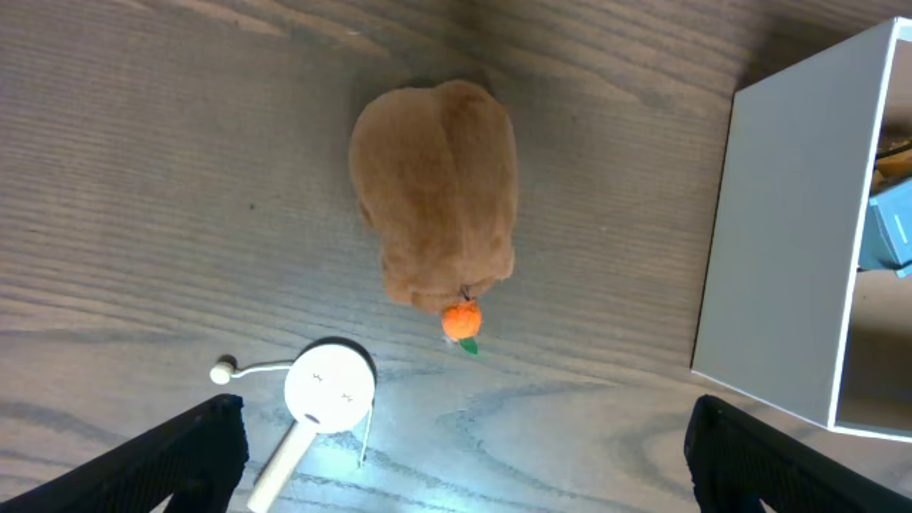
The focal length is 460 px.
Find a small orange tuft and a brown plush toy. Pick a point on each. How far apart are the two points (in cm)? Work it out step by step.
Small orange tuft: pixel (460, 314), depth ≈ 23.4 cm
Brown plush toy: pixel (432, 151), depth ≈ 19.7 cm
Difference across the image ≈ 7.4 cm
Depth difference = 23.4 − 19.7 = 3.7 cm
Straight-line distance = √(difference across the image² + depth difference²) = √(7.4² + 3.7²) = 8.3 cm
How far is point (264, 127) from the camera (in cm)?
27.0
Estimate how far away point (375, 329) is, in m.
0.279
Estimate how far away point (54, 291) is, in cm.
25.8
